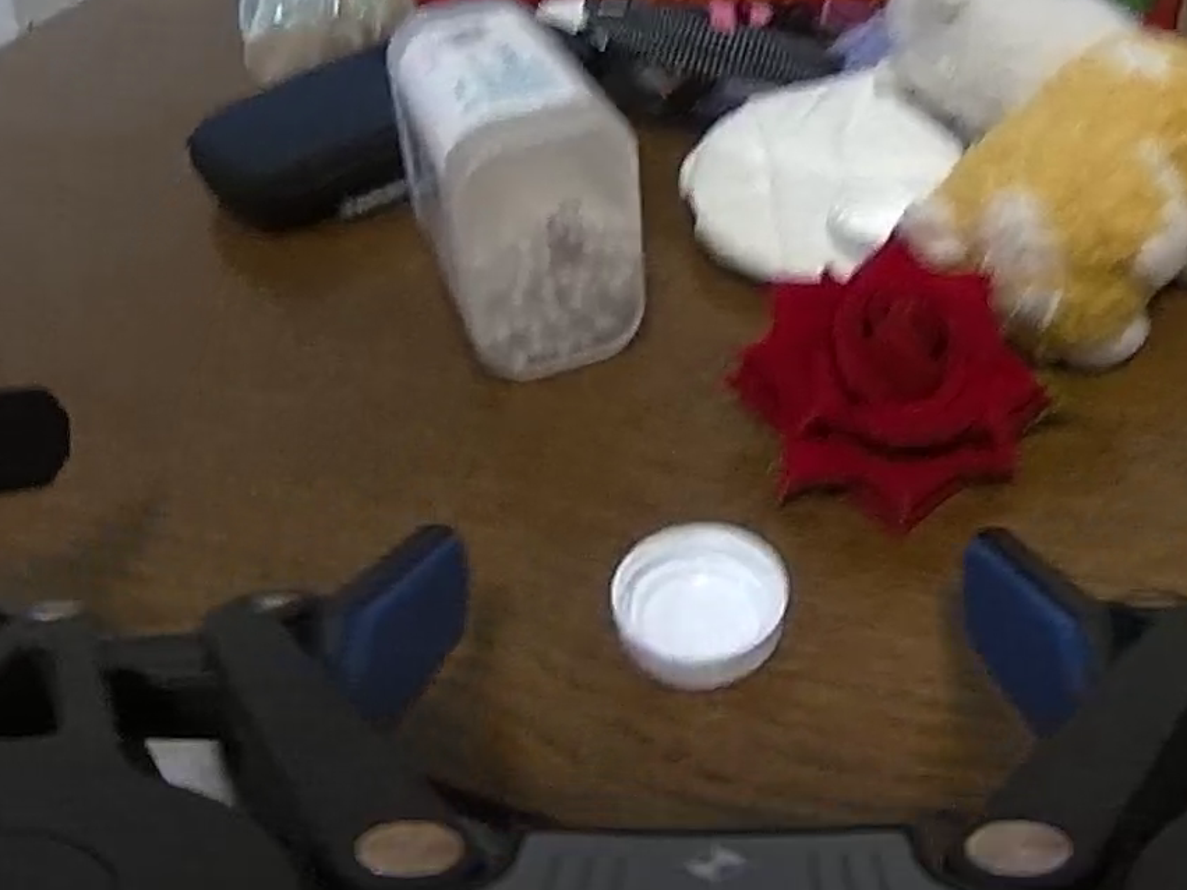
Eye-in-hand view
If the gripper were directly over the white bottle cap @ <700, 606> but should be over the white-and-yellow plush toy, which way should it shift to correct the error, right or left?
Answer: Right
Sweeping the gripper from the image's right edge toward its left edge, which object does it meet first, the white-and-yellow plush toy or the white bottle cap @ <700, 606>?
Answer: The white-and-yellow plush toy
